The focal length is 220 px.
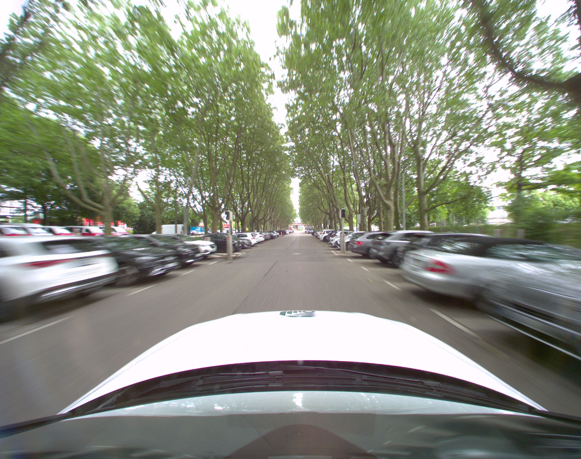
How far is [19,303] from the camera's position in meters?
4.11

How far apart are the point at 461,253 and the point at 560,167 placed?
120ft

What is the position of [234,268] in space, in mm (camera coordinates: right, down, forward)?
(-2523, 1661, 9073)

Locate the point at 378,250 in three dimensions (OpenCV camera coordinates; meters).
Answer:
(3.53, 0.90, 9.09)

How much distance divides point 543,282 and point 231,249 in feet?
46.4

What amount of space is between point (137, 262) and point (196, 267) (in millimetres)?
3126

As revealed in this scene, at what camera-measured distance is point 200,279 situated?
712cm

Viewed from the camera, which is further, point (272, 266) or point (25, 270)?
point (272, 266)

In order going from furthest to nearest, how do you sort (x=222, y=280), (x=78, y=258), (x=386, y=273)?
1. (x=386, y=273)
2. (x=222, y=280)
3. (x=78, y=258)

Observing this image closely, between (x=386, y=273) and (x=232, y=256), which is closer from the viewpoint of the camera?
(x=386, y=273)

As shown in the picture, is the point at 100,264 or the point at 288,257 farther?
the point at 288,257

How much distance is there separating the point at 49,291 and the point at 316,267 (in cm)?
727

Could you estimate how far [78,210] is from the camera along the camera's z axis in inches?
1470

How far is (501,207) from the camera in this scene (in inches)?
599

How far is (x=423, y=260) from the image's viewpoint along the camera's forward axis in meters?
4.65

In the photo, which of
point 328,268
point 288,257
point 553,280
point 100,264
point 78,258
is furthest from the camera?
point 288,257

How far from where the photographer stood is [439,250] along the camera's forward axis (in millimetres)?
4661

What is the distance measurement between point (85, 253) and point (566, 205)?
290ft

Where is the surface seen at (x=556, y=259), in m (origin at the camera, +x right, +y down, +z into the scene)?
(3.84, 0.45, 3.18)

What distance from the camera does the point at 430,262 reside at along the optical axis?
14.7 ft

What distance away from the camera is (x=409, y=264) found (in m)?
5.18

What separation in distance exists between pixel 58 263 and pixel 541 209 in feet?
75.2

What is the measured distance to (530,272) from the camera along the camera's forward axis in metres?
2.70
